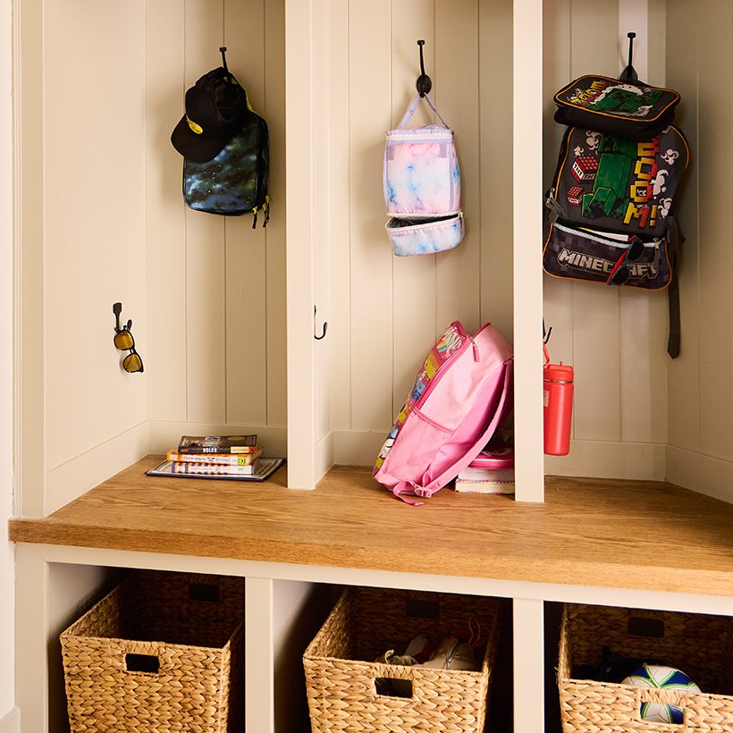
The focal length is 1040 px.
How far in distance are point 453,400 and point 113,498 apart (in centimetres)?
89

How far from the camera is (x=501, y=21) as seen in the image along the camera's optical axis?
2799 mm

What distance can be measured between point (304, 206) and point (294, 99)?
27 cm

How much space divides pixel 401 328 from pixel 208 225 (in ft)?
2.08

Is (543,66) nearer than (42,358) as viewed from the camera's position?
No

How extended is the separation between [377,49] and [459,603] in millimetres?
1526

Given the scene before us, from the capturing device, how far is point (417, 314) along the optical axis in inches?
115

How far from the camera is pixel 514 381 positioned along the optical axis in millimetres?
2600

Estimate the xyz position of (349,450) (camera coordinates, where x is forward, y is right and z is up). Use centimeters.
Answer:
(300, -5, -24)

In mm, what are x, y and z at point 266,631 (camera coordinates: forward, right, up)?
(2366, -226, -598)

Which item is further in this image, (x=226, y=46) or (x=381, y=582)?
(x=226, y=46)

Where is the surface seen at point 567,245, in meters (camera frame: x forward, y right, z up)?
(2.71, 0.51, 0.31)

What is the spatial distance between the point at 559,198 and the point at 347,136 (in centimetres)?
62

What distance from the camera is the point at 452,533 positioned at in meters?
2.35

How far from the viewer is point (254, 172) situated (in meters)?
2.86

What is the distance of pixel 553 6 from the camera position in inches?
109

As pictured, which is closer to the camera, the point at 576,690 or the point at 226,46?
the point at 576,690

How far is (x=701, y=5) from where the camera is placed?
8.68 feet

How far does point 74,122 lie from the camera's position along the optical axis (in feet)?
8.30

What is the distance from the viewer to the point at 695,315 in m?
2.77

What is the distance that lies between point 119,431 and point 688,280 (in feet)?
5.21
